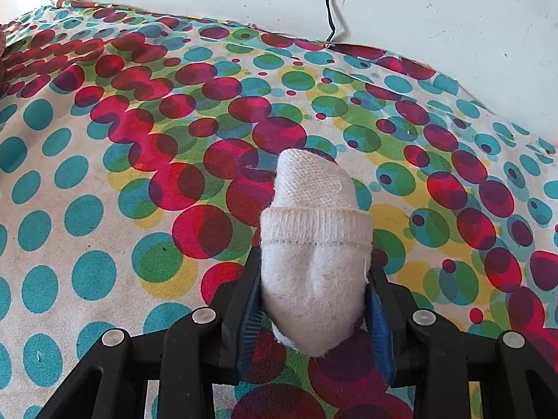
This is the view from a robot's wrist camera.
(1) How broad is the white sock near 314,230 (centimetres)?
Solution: About 3.6 centimetres
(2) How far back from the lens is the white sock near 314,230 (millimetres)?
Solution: About 101 millimetres
